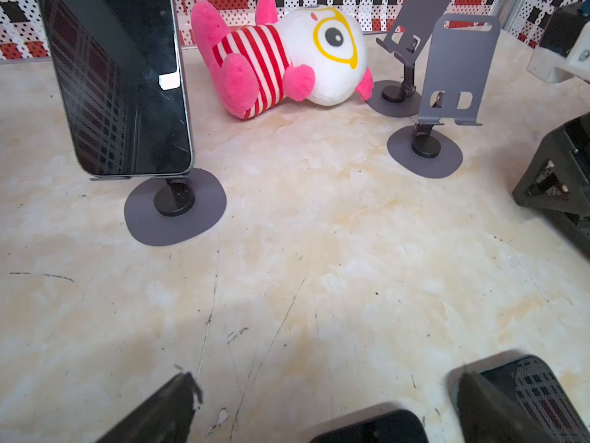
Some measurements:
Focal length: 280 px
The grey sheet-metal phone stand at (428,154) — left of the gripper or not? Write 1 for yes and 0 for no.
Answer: 0
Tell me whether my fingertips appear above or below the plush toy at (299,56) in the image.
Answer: below
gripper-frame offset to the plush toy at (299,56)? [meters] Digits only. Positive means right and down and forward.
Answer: (-0.024, -0.111, 0.285)
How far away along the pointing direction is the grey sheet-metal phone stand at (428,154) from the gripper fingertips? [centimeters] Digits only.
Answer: 24.8
